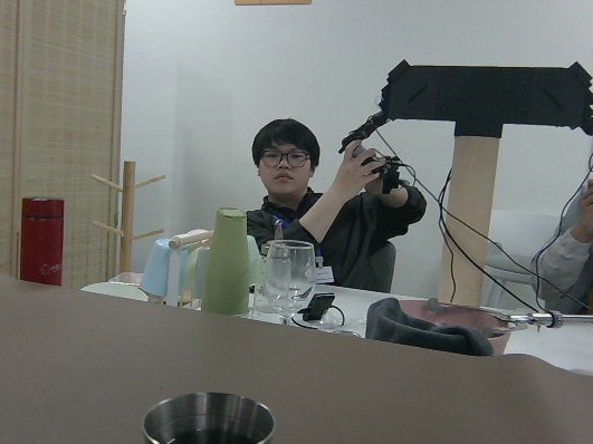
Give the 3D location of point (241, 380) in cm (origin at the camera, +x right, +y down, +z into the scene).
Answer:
(-5.2, 15.1, 49.2)

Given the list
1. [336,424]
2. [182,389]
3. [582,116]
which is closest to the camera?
[336,424]

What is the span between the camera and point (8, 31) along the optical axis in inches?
59.98

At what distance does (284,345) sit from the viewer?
1.953ft

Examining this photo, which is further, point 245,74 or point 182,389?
point 245,74

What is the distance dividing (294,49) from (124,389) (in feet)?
7.57

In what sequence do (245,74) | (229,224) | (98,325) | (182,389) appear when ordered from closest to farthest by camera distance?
(182,389)
(98,325)
(229,224)
(245,74)

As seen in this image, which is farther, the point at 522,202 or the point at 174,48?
the point at 174,48

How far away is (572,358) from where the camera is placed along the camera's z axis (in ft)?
3.02

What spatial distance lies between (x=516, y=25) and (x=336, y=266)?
5.062 feet

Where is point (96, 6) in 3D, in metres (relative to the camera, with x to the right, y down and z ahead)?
(-0.704, -0.761, 1.819)

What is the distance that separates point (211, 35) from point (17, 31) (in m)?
1.21

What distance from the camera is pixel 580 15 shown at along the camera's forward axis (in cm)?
222.5

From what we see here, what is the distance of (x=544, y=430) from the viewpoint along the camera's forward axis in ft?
1.44

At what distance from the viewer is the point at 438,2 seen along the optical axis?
7.729ft

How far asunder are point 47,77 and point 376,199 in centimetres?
112.7

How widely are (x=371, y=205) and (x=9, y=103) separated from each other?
1.12 m

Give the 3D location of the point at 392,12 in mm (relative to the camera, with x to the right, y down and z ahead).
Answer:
(443, -968, 2406)

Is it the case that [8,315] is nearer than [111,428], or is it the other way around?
[111,428]

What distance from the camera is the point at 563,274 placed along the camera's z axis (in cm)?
133.9

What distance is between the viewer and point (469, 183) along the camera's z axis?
1.15 m

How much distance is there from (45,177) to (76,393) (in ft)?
4.73

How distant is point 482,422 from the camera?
44.3cm
